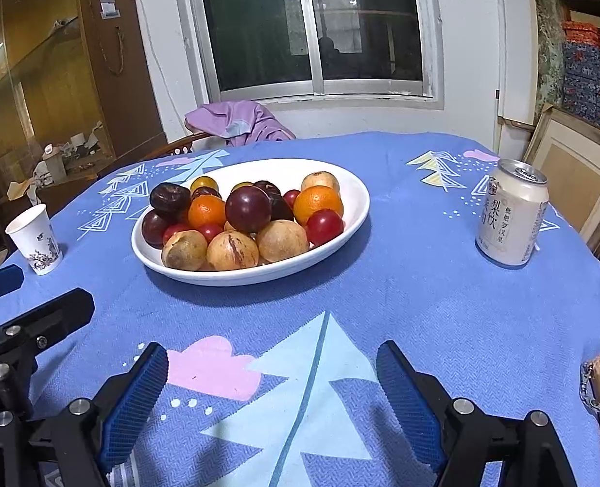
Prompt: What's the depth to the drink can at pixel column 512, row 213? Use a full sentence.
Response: Looking through the camera, the drink can at pixel column 512, row 213 is about 215mm away.

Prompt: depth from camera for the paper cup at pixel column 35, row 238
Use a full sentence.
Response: The camera is separated from the paper cup at pixel column 35, row 238 by 280mm.

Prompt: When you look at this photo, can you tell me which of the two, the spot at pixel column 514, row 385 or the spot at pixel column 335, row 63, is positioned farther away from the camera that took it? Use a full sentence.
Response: Of the spot at pixel column 514, row 385 and the spot at pixel column 335, row 63, the camera is farther from the spot at pixel column 335, row 63.

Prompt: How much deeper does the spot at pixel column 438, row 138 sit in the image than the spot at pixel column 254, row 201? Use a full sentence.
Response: The camera's distance to the spot at pixel column 438, row 138 is greater than its distance to the spot at pixel column 254, row 201 by 293mm.

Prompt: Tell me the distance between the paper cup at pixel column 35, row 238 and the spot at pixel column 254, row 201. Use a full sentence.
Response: The distance of the paper cup at pixel column 35, row 238 from the spot at pixel column 254, row 201 is about 314mm.

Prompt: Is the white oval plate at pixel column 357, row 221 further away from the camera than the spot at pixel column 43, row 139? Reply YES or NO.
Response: NO

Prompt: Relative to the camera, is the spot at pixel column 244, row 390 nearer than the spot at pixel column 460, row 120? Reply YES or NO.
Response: YES

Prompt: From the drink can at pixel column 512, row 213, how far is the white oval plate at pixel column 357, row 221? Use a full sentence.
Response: Between the drink can at pixel column 512, row 213 and the white oval plate at pixel column 357, row 221, the distance is 145mm.

